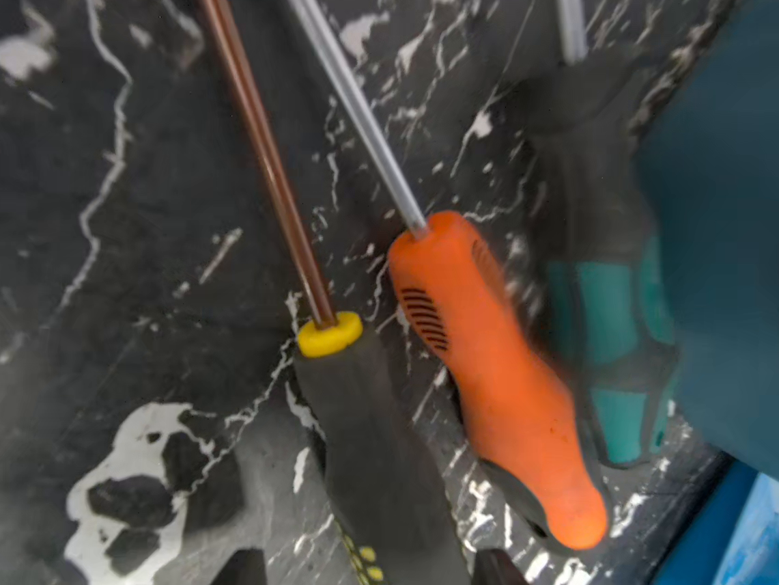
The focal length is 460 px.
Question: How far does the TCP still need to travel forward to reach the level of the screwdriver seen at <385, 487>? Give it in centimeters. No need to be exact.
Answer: 1 cm

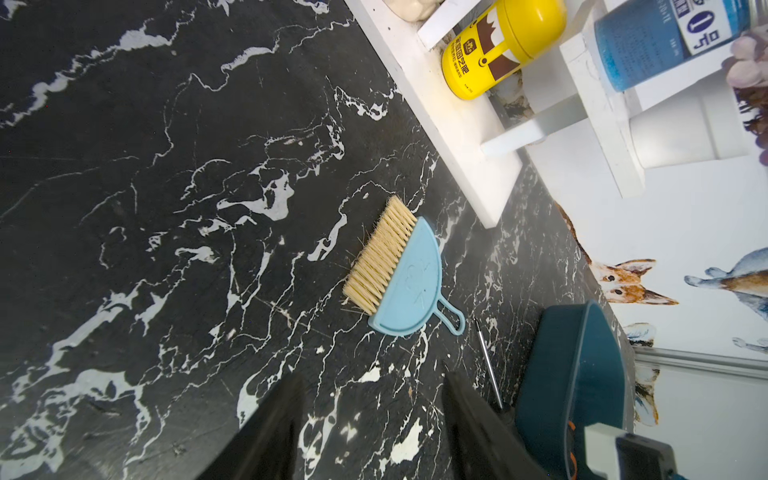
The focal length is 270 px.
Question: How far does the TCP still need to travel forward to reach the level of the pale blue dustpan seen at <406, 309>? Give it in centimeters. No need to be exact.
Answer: 14 cm

